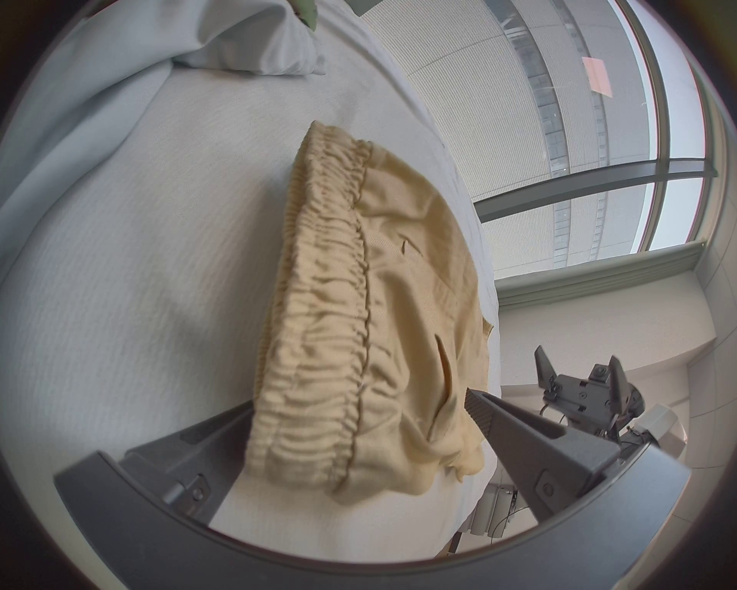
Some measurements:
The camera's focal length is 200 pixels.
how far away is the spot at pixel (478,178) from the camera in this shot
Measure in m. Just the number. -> 1.075
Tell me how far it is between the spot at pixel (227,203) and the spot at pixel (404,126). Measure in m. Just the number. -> 0.342
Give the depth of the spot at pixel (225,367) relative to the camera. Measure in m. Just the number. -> 0.063
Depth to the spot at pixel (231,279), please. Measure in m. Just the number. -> 0.070
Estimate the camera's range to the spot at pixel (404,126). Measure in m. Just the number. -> 0.271
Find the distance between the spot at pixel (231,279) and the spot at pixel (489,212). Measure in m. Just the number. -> 1.488
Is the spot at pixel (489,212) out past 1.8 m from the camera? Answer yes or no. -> no
